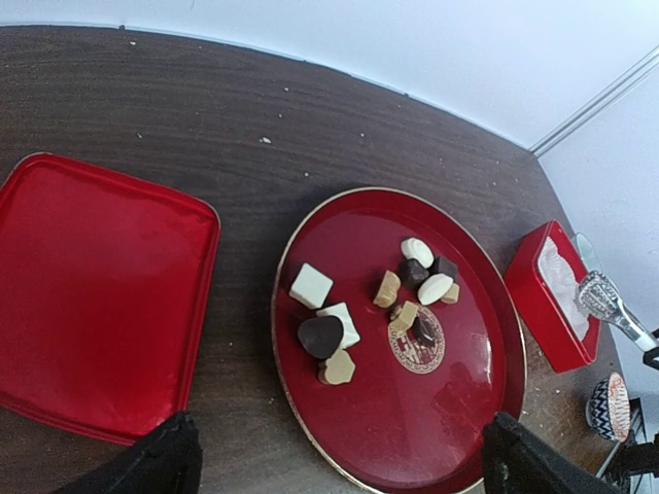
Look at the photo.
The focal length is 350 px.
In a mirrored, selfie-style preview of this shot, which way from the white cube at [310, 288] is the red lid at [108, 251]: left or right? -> Right
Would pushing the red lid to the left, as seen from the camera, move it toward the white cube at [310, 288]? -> No
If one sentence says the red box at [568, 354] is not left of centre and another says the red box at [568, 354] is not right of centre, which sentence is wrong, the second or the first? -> The second
